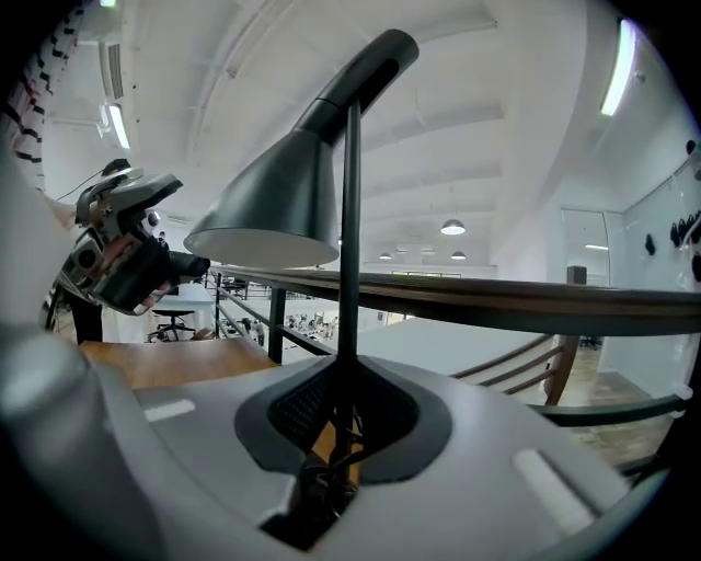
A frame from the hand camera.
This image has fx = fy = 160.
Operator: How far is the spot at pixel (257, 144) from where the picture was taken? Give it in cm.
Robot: 276.7 cm
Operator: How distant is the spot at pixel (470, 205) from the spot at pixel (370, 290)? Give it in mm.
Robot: 5390 mm
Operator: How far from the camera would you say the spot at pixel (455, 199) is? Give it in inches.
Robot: 152.5 in
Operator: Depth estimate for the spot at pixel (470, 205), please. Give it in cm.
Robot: 386.8 cm
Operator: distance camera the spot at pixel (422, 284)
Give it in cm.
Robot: 27.6 cm
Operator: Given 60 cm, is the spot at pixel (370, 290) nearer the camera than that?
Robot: yes
